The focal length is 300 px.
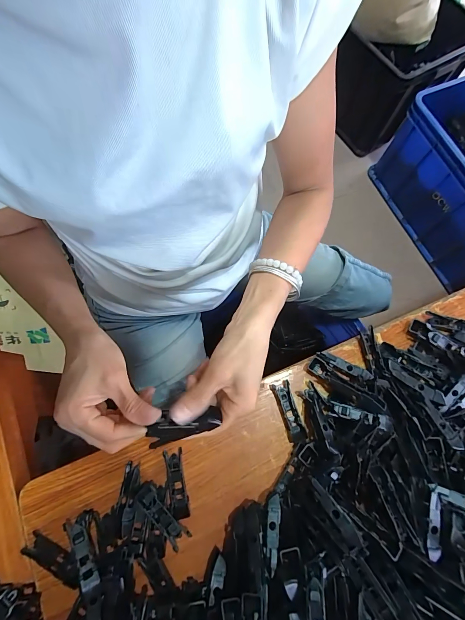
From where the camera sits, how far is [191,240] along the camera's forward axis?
302 millimetres

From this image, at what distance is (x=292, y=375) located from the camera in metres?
0.369

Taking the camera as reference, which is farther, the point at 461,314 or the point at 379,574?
the point at 461,314

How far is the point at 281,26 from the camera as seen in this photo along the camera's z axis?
7.32 inches

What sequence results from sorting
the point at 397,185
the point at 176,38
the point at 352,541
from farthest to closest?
the point at 397,185, the point at 352,541, the point at 176,38

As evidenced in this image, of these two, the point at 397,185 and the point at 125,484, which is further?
the point at 397,185

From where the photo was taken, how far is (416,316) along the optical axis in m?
0.394

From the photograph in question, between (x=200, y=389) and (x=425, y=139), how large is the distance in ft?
3.397

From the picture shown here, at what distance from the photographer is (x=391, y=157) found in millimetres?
1017

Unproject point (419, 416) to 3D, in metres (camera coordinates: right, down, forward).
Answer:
(0.208, 0.118, 0.329)

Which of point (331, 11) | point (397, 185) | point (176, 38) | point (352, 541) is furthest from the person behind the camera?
point (397, 185)

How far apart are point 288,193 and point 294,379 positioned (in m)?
0.228

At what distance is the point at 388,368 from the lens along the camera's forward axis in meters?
0.359

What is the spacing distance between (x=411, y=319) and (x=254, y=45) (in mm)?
353

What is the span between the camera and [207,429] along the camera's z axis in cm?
26.7

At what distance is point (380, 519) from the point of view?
289 millimetres

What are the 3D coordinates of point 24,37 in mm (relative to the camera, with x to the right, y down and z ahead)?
(-104, -136, 148)

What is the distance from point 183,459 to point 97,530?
0.109m

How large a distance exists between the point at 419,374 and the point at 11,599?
1.576 ft

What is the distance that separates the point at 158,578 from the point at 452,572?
0.277m

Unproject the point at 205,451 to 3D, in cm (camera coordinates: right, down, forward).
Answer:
(-3.1, 16.2, 34.0)

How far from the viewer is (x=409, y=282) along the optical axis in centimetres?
108.2
